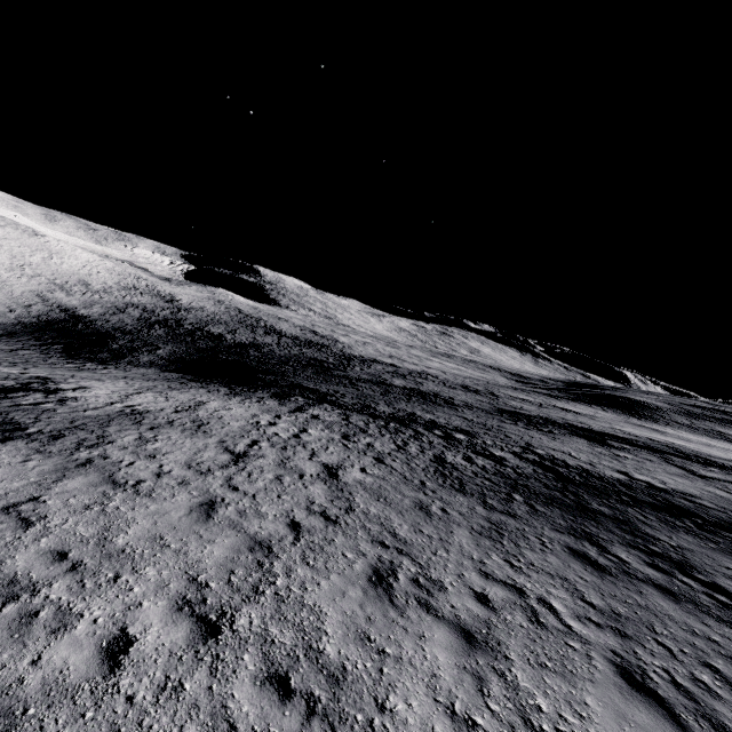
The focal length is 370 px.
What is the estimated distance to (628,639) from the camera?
6496mm

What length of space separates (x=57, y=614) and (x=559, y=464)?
19471 millimetres

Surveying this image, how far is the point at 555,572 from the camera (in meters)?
8.40

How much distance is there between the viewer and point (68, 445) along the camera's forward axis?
10438 mm

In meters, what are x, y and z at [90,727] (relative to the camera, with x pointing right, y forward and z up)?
(-2.64, 3.51, -3.47)

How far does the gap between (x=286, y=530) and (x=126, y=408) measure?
1245 cm

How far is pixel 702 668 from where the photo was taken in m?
6.08

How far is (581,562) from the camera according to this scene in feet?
29.7

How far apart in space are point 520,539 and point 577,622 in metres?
3.12

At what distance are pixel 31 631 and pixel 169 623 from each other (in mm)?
1491

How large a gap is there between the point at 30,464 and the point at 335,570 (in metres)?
7.80

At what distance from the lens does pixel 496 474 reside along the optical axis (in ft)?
51.3

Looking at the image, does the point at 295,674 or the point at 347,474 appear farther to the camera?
the point at 347,474

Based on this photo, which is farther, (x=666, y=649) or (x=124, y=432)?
(x=124, y=432)

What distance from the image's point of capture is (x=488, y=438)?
75.6ft

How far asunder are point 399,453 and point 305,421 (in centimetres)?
610

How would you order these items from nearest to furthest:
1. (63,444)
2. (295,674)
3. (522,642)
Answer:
(295,674)
(522,642)
(63,444)

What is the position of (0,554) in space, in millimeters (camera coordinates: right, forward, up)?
(-5523, 5531, -2843)

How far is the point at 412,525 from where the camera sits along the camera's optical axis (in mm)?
9492

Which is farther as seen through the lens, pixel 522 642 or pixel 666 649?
pixel 666 649

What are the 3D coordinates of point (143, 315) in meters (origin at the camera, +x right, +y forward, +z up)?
(-46.35, 76.25, 10.60)

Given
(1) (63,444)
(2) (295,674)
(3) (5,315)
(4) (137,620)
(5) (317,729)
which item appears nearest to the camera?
(5) (317,729)

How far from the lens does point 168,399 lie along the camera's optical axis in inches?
827
